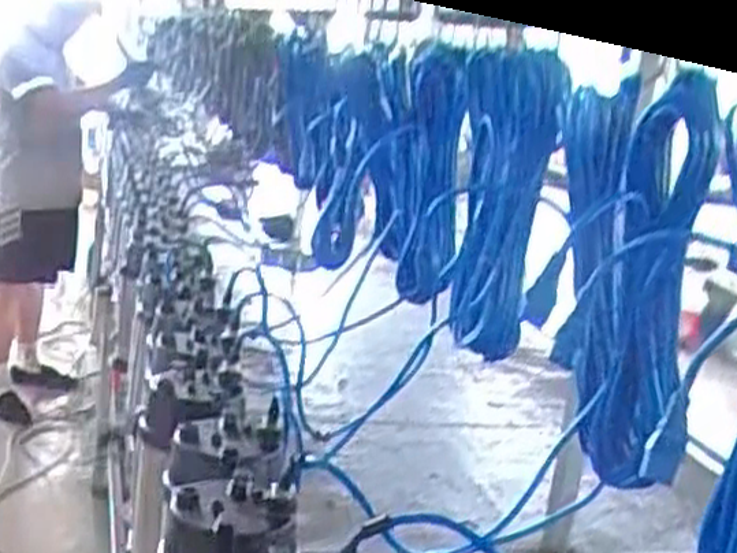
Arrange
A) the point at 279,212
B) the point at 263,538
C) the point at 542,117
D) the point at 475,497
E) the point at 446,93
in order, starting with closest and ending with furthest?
the point at 263,538 < the point at 542,117 < the point at 446,93 < the point at 475,497 < the point at 279,212

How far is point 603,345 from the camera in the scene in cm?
91.8

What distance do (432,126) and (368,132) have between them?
0.743 feet

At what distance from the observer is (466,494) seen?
158.4cm

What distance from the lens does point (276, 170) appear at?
2746 mm

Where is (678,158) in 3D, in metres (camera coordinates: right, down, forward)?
(0.258, -0.098, 0.856)

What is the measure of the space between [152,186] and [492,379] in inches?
39.63

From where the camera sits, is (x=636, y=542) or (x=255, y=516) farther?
(x=636, y=542)

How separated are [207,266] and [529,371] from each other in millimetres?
864

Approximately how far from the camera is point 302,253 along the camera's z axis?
2.480 metres

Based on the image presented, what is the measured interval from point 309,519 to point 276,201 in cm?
153.0

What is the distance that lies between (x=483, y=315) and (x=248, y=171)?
70.72 inches

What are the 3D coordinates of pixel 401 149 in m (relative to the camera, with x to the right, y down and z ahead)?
(0.049, -0.188, 1.528)

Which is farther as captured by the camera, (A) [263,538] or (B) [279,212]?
(B) [279,212]

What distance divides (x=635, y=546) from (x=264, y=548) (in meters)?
0.853

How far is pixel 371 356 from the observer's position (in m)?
1.959

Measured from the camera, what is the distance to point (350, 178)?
1774mm

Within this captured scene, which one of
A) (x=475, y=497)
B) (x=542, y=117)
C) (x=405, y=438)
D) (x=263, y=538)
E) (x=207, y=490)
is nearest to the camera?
(x=263, y=538)

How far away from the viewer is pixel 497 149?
1.186m

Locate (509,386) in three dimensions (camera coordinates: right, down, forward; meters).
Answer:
(0.296, 0.231, 2.161)

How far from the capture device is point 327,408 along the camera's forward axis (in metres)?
1.965

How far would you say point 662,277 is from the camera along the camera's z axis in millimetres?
891

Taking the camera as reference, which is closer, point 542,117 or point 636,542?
point 542,117
